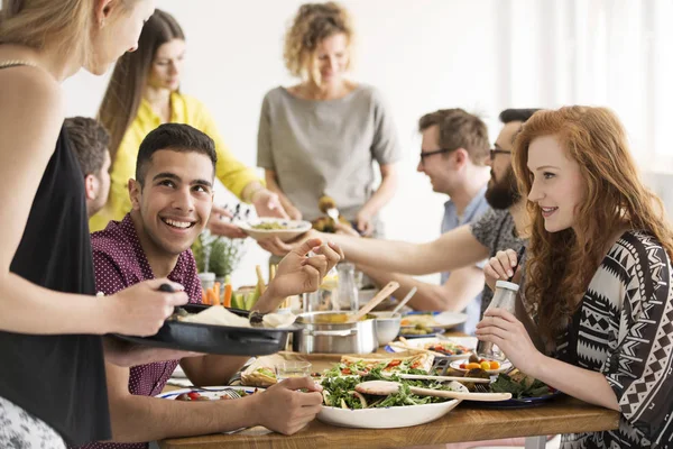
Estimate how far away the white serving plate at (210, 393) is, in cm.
200.8
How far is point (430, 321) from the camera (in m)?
3.027
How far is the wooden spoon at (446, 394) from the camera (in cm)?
178.9
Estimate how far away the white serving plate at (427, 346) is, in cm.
269.7
